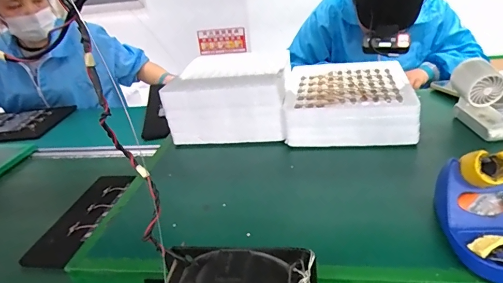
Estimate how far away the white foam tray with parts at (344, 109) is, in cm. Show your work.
Opposite edges: (283, 106), (420, 103)
True size ~ 24.6 cm
Size in pixels = sqrt((420 - 283)**2 + (106 - 103)**2) = 137 px
Focal length ~ 370 px
Distance from the camera = focal length * true size / size in pixels = 370 * 24.6 / 137 = 66.4 cm
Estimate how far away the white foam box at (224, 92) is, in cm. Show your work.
Opposite edges: (159, 94), (285, 94)
True size ~ 24.8 cm
Size in pixels = 285 - 159 = 126 px
Distance from the camera = focal length * true size / size in pixels = 370 * 24.8 / 126 = 72.8 cm
